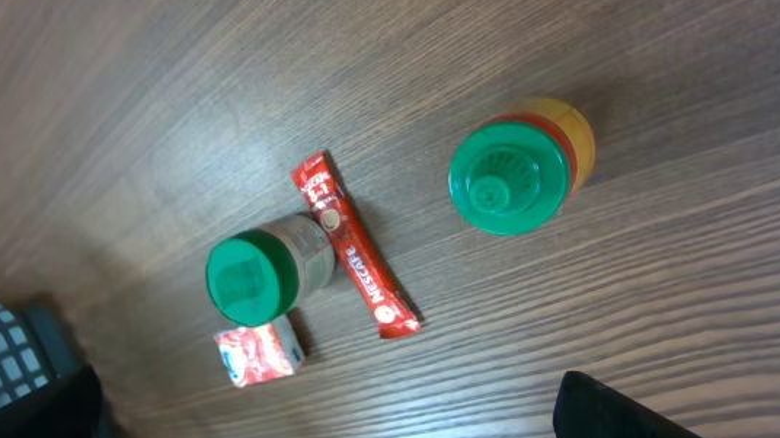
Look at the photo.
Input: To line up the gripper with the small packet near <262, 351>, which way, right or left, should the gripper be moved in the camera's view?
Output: Left.
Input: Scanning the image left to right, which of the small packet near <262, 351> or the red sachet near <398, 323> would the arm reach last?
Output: The red sachet.
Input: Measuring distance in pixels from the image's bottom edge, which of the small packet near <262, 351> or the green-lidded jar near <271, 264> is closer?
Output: The small packet.
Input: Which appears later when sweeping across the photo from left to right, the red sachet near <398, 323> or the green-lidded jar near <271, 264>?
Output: The red sachet.
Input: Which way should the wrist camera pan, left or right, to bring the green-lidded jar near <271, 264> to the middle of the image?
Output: Left.
